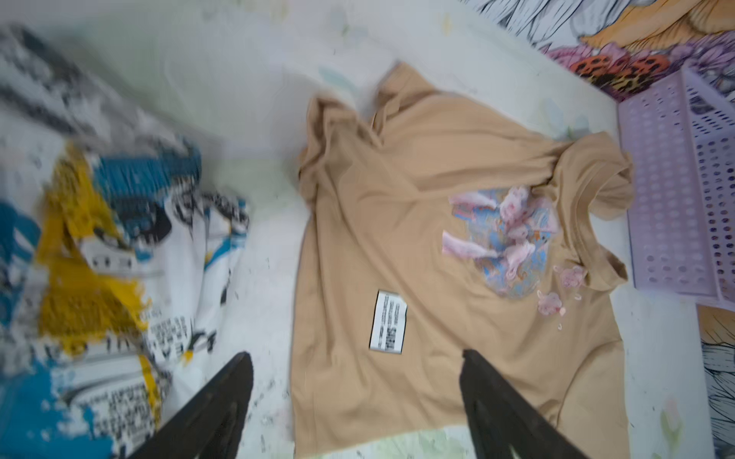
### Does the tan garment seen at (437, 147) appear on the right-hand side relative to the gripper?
yes

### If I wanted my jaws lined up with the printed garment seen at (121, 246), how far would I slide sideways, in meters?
left by 0.136 m

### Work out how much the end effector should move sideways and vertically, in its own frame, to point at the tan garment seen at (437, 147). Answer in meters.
right by 0.096 m, up by 0.026 m

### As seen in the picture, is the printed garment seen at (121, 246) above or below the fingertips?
above

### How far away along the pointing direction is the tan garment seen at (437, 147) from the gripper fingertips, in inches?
9.5 in

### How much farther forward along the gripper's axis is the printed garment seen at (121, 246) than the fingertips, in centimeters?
6.8 cm

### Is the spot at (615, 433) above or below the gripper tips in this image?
below

